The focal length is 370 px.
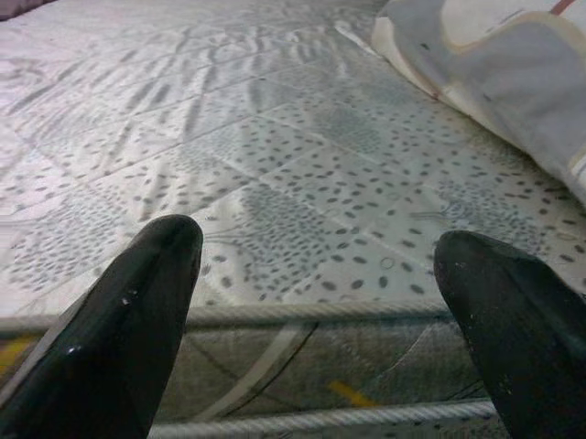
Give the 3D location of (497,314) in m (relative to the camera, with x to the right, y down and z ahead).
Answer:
(0.041, 0.019, 0.076)

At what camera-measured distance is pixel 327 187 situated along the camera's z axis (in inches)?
12.02

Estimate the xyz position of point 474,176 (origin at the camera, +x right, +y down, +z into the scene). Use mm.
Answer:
(155, -37, 325)

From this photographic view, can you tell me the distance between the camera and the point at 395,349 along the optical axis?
8.15 inches

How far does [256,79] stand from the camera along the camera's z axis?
20.50 inches

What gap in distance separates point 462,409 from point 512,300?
0.629 ft

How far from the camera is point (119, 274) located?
70mm

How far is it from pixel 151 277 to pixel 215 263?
16.6 centimetres

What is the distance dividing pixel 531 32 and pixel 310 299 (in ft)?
0.877

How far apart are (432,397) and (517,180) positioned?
0.667 ft

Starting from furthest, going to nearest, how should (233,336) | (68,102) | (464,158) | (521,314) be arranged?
(68,102)
(464,158)
(233,336)
(521,314)

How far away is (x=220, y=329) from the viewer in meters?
0.202

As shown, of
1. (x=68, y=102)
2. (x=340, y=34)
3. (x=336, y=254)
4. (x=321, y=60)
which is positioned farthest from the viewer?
(x=340, y=34)

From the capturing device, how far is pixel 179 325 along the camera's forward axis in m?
0.087

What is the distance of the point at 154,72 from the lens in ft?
1.781

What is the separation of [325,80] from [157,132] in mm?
250

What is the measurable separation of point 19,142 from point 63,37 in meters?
0.498

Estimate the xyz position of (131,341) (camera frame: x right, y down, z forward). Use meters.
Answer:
(-0.028, 0.021, 0.064)

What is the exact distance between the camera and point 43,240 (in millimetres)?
253

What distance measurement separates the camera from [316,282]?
0.734ft

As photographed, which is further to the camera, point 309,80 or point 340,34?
point 340,34

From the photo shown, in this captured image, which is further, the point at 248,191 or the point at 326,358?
the point at 248,191

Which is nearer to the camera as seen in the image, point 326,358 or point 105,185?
point 326,358
